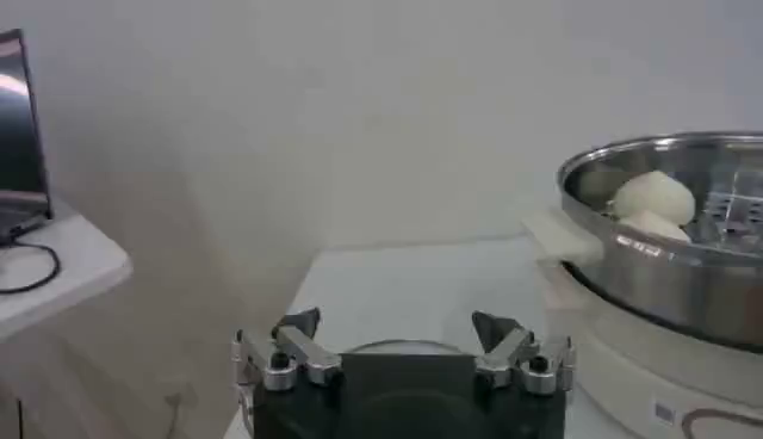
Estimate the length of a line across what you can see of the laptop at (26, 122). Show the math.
Physical span: about 23.8 cm
Edges: (26, 59), (26, 232)
Span in pixels = 232 - 59 = 173 px
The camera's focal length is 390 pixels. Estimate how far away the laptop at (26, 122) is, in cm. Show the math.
Distance from the camera = focal length * physical span / span in pixels = 390 * 23.8 / 173 = 53.7 cm
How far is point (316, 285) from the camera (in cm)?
70.7
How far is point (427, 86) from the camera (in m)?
0.655
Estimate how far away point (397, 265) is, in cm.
72.3
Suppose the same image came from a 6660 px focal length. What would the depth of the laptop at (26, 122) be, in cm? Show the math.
Distance from the camera = focal length * physical span / span in pixels = 6660 * 23.8 / 173 = 916.2 cm
